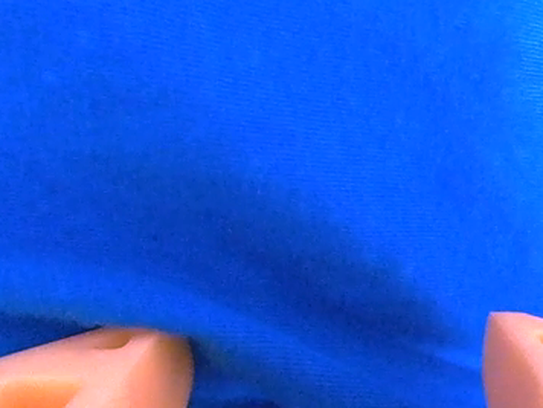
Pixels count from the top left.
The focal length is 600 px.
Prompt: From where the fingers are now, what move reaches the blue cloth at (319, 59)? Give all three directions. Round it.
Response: left by 0 cm; up by 4 cm; forward by 2 cm

